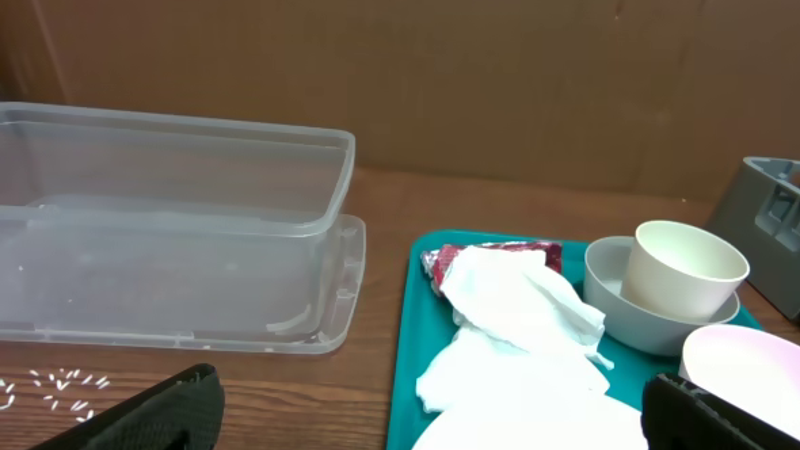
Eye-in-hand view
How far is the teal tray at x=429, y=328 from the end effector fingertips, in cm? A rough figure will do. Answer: Close to 25 cm.
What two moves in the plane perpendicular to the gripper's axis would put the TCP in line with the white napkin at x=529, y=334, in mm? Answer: Aligning the claw with the white napkin at x=529, y=334 in the gripper frame takes 69 mm to the right and 134 mm down.
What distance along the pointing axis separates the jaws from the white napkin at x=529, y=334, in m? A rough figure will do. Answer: About 0.18 m.
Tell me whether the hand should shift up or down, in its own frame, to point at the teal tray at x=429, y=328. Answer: In gripper coordinates, the vertical direction toward the teal tray at x=429, y=328 is down.
